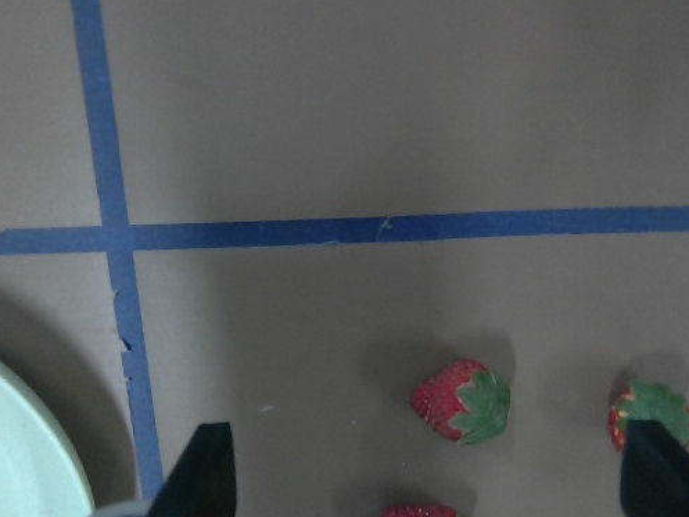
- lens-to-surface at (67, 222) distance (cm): 24.2
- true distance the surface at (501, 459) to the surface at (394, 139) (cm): 14.0
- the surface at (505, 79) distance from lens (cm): 22.7
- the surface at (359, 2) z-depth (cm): 22.1
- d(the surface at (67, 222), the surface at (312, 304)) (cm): 9.4
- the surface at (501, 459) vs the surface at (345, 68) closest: surface at (345, 68)
